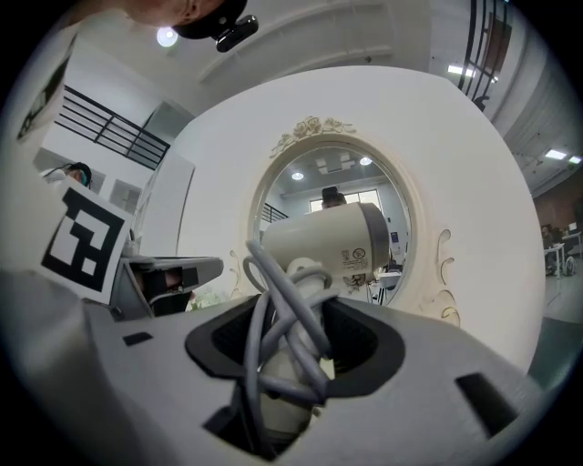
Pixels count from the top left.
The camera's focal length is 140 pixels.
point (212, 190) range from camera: 65.8 centimeters
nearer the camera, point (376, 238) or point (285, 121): Point (376, 238)
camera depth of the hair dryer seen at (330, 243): 11.7 centimeters
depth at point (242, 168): 56.7 centimeters
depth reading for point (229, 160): 65.1 centimeters
